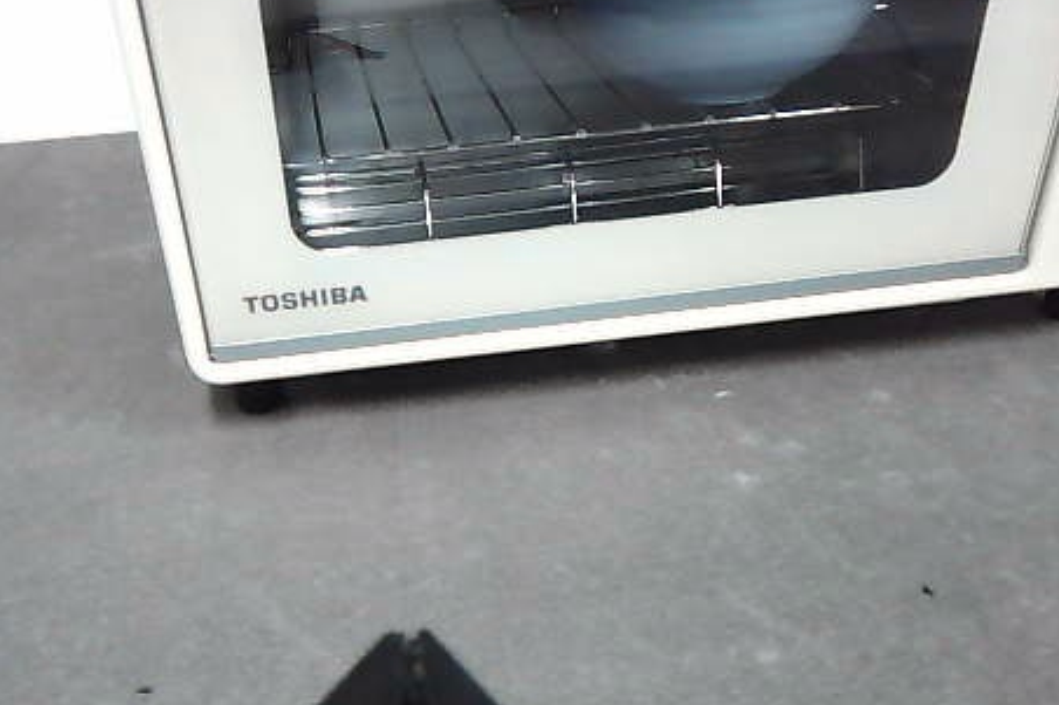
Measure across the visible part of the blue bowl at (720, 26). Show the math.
Real size ≈ 8.7 cm
Edges: (583, 22), (866, 15)
Size in the image = sqrt((866 - 583)^2 + (22 - 15)^2) = 283 px
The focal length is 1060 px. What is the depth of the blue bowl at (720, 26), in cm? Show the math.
Depth = focal length * real size / size in the image = 1060 * 8.7 / 283 = 32.6 cm
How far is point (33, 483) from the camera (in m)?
0.365
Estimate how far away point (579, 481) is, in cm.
34.6
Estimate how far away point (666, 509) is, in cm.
33.1
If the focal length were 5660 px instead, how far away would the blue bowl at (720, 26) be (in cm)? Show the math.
Depth = focal length * real size / size in the image = 5660 * 8.7 / 283 = 174.0 cm
